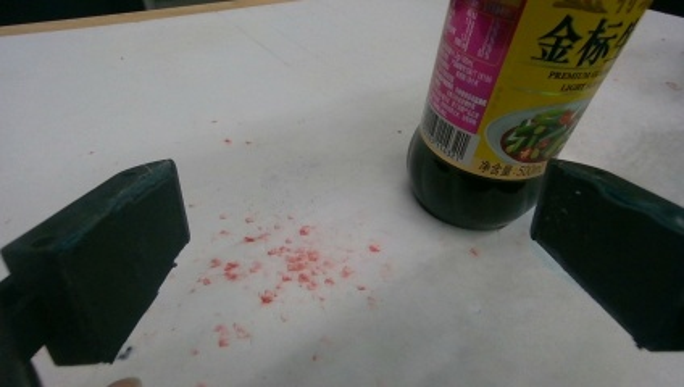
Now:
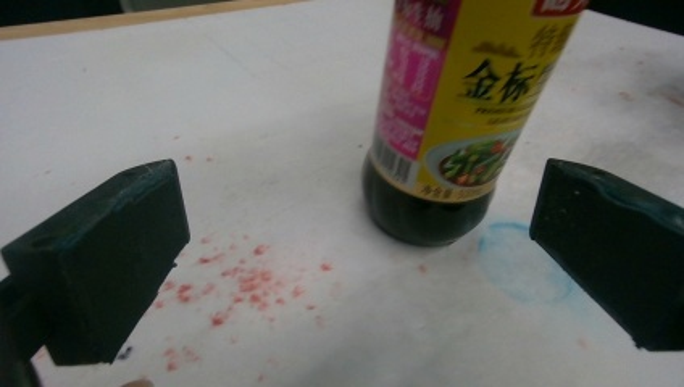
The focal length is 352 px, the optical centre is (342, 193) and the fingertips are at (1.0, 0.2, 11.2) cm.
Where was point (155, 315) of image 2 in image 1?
[203, 291]
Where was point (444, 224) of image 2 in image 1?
[498, 206]
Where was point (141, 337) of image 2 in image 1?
[189, 315]
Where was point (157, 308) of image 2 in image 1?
[205, 285]
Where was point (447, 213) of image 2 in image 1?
[503, 194]
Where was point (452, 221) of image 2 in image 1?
[507, 203]
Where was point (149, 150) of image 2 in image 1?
[187, 134]
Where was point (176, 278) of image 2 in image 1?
[222, 255]
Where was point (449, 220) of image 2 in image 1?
[504, 201]
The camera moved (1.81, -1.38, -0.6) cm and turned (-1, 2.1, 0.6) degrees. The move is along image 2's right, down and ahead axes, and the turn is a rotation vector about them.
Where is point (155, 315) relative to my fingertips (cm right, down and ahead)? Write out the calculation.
Same point in image 1: (203, 291)
Lens distortion: small
Without the rotation = (203, 291) rotated by (1, -2.1, -0.6) degrees = (190, 287)
Disparity in x = 190 − 155 = 35 px
Pixels from centre = 190 − 342 = -152 px
Depth = (focal length × move right − pixels from centre × move ahead) / disparity = (352 × 1.81 − (-152) × (-0.6)) / 35 = (637.12 − 91.2) / 35 = 545.92 / 35 = 15.6 cm
Right of the camera = (x − centre x) × depth / focal length = (155 − 342) × 15.6 / 352 = -8.3 cm
Down from the camera = (y − centre y) × depth / focal length = (315 − 193) × 15.6 / 352 = 5.4 cm
From the fingertips = (right, down, depth) − fingertips = (-8.3, 5.4, 15.6) − (1.0, 0.2, 11.2) = (-9.3, 5.2, 4.4) cm
Would the fingertips close on that exact spot? no
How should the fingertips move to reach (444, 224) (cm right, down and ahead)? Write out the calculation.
Same point in image 1: (498, 206)
Lens distortion: small
Without the rotation = (498, 206) rotated by (1, -2.1, -0.6) degrees = (483, 198)
Disparity in x = 483 − 444 = 39 px
Pixels from centre = 483 − 342 = 141 px
Depth = (focal length × move right − pixels from centre × move ahead) / disparity = (352 × 1.81 − 141 × (-0.6)) / 39 = (637.12 − (-84.6)) / 39 = 721.72 / 39 = 18.5 cm
Right of the camera = (x − centre x) × depth / focal length = (444 − 342) × 18.5 / 352 = 5.4 cm
Down from the camera = (y − centre y) × depth / focal length = (224 − 193) × 18.5 / 352 = 1.6 cm
From the fingertips = (right, down, depth) − fingertips = (5.4, 1.6, 18.5) − (1.0, 0.2, 11.2) = (4.4, 1.4, 7.3) cm
Would the fingertips close on that exact spot? no
